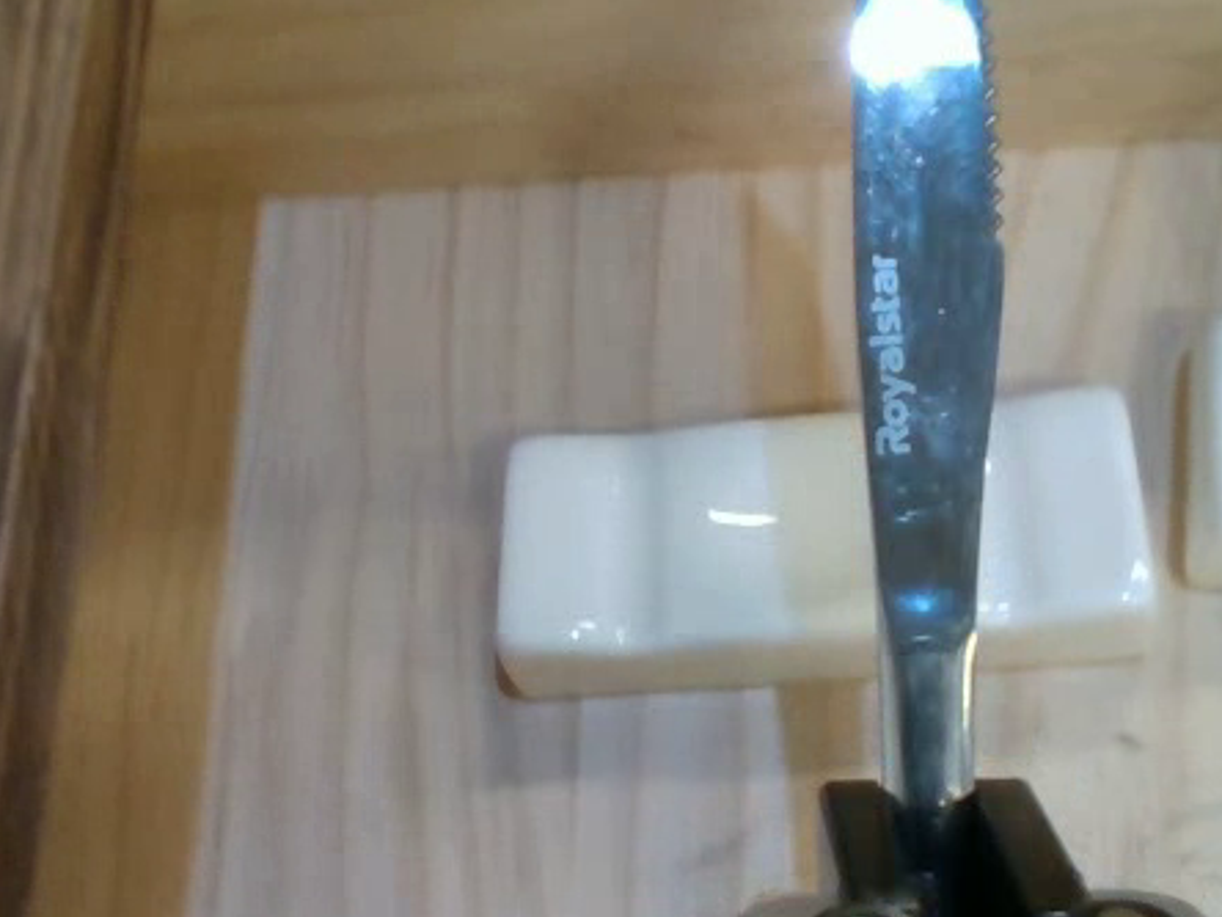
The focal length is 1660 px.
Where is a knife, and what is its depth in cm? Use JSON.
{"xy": [920, 64], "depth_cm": 16.6}
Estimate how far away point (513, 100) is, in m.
0.29
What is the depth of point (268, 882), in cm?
28.6
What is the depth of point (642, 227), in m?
0.31
